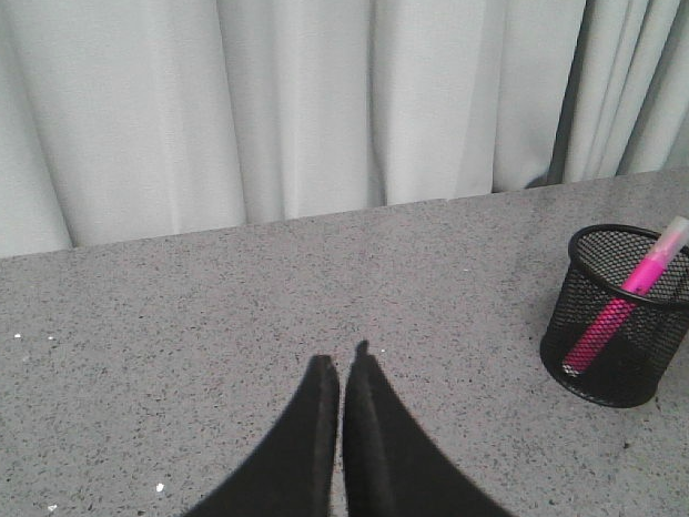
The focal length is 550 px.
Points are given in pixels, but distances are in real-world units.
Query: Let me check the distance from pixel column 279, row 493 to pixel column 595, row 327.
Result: I'd say 34 centimeters.
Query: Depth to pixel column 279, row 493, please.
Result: Maybe 7 centimeters.
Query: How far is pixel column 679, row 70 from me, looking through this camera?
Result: That's 62 centimeters.
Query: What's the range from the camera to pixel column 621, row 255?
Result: It's about 40 centimeters away.
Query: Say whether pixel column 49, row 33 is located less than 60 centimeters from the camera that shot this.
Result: yes
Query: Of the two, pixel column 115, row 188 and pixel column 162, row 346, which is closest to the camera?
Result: The closer one is pixel column 162, row 346.
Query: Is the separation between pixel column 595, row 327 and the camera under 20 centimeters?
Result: no
